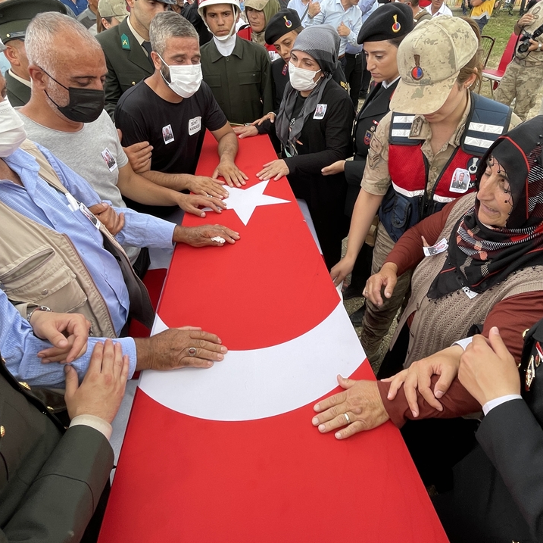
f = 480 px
> how wide is the camouflage cap @ (431,63), more than 80 mm?
yes
> how far away is the black face mask @ (79,102) from the camera in this shot
(in mm)
1116 mm
> Distance of the camouflage cap @ (431,63) from the lens? (in mm)
1061 mm
> Estimate how far the black face mask @ (79,102) lies from the camouflage cap @ (431,63) in the physical scene. (in mm)
805 mm
